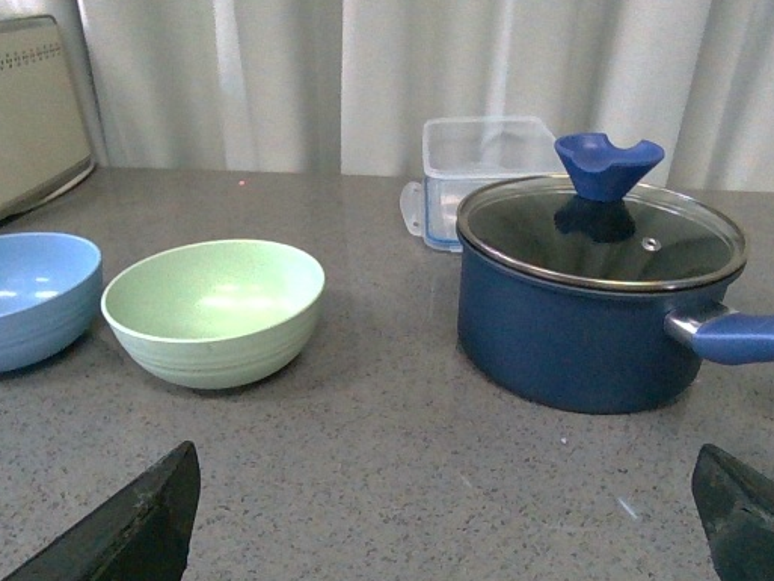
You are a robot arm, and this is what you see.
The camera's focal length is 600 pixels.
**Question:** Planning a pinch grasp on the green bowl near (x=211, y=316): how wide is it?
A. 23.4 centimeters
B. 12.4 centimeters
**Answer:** B.

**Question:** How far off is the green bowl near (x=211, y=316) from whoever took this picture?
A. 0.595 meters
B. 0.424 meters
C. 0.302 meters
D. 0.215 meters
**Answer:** B.

